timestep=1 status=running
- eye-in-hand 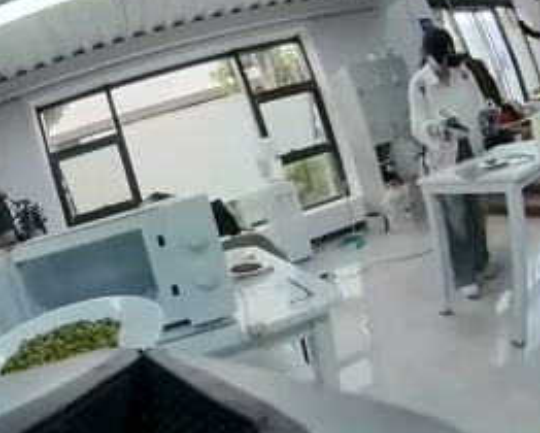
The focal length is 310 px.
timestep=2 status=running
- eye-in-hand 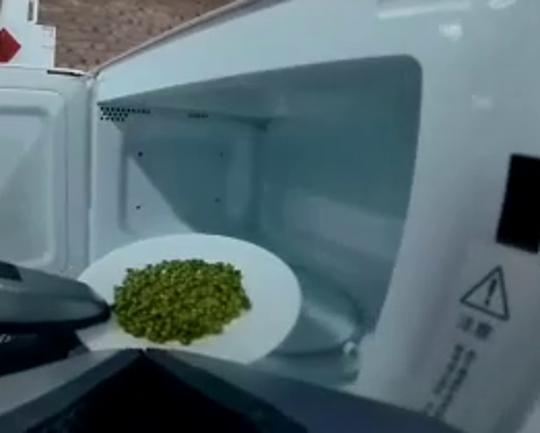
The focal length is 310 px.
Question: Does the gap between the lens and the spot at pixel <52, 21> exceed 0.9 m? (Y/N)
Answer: Y

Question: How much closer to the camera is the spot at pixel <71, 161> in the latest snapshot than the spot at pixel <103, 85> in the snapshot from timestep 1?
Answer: 2.83 m

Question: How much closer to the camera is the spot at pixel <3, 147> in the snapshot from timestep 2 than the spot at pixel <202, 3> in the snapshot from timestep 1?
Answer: 2.62 m

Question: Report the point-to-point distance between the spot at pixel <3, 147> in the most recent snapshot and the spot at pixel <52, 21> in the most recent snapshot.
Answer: roughly 2.14 m

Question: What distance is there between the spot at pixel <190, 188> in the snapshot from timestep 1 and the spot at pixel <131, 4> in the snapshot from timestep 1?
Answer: roughly 2.06 m

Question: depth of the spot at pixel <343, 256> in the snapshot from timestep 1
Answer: roughly 3.02 m

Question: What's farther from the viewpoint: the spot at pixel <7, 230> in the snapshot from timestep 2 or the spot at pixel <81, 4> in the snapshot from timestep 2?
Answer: the spot at pixel <81, 4> in the snapshot from timestep 2

